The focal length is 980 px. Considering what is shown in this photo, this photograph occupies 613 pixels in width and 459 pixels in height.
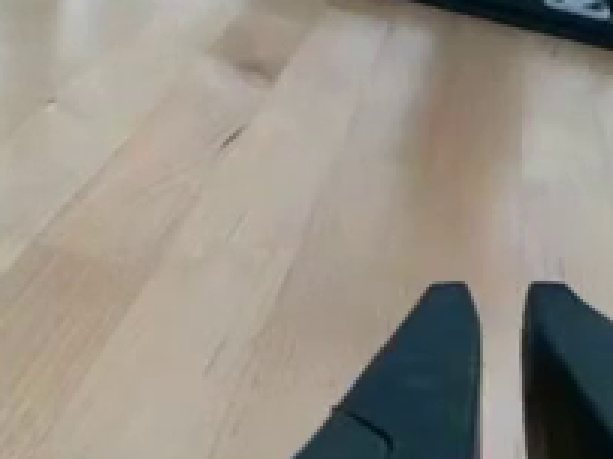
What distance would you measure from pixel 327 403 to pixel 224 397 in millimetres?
34

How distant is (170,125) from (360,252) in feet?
0.427

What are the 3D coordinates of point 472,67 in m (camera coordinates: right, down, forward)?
(0.111, -0.107, 0.633)

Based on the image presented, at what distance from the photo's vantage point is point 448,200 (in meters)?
0.468

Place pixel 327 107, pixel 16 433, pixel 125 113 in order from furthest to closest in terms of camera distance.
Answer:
pixel 327 107 > pixel 125 113 > pixel 16 433

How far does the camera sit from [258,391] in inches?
13.08

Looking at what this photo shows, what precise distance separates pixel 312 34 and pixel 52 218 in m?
0.282

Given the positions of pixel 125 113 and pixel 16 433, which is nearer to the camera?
pixel 16 433

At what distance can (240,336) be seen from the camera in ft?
1.163

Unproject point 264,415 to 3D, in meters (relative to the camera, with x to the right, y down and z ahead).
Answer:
(-0.013, 0.060, 0.323)

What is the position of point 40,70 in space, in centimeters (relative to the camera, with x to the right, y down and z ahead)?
(-13.7, -8.3, 51.8)

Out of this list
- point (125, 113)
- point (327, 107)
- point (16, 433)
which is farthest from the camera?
point (327, 107)

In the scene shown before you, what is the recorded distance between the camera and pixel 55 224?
39.6 centimetres

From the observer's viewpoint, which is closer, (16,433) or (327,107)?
(16,433)

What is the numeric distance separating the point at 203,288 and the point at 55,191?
3.43 inches

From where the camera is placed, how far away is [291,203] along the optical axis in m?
0.442

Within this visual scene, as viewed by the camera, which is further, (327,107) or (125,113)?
(327,107)

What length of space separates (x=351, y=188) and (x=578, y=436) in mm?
386

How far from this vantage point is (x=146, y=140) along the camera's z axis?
47.1 cm

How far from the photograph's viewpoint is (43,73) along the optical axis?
20.27 inches

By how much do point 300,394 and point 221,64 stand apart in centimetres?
27.6

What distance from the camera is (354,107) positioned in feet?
1.783

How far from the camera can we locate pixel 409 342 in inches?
3.48
